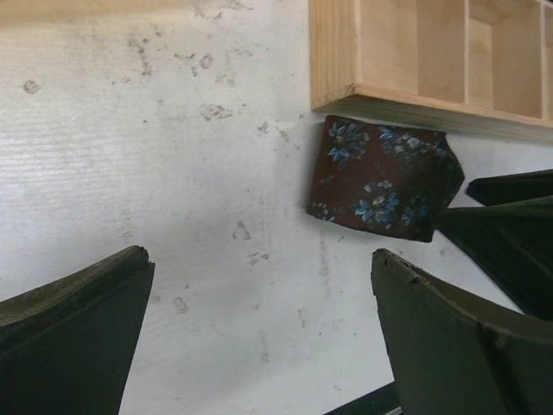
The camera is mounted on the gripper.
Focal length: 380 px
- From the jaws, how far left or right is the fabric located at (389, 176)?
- 79 millimeters right
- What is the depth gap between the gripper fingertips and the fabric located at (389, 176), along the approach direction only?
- 87 millimeters
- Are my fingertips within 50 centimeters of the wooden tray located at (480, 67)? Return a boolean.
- true
